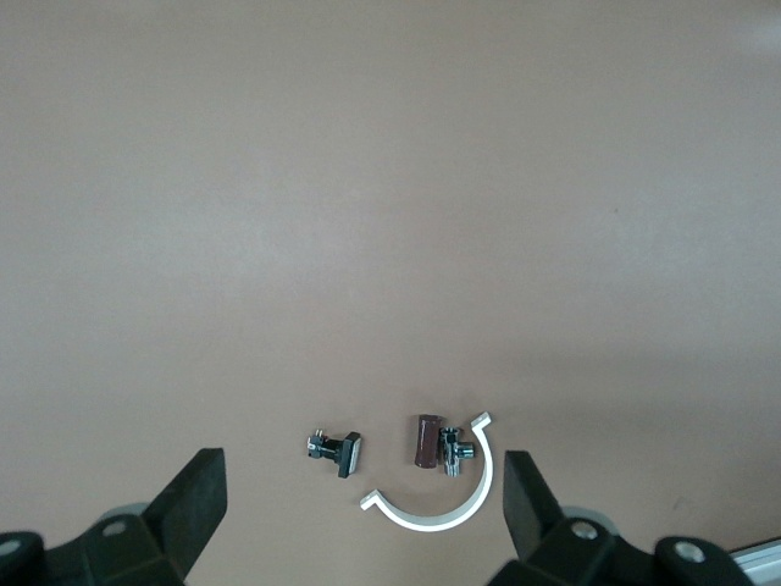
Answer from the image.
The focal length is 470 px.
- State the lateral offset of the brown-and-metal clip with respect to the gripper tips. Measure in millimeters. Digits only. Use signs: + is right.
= 48
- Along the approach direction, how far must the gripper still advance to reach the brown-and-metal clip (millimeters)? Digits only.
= 412
